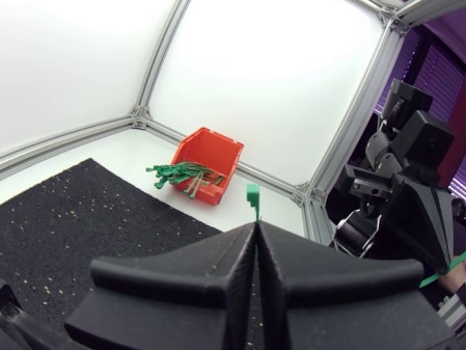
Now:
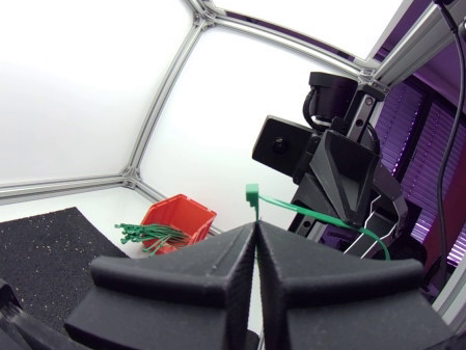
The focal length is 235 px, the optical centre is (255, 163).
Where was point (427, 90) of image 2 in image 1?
[425, 32]
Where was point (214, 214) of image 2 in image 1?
[241, 145]
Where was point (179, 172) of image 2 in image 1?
[194, 106]
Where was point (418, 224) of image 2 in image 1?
hidden
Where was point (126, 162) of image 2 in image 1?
[134, 102]
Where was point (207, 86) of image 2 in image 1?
[221, 15]
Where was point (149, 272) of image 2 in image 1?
on the gripper
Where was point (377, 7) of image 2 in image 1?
out of view
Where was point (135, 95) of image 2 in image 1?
[143, 28]
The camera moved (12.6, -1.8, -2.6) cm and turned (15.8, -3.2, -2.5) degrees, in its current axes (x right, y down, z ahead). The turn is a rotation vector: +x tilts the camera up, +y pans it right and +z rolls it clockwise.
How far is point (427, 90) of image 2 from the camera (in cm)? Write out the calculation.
Match in image 1: (425, 32)
Lens distortion: too large to triangulate
Depth: about 208.4 cm
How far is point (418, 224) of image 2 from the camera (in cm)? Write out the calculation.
Match in image 1: hidden, so can't triangulate
Depth: about 222.1 cm
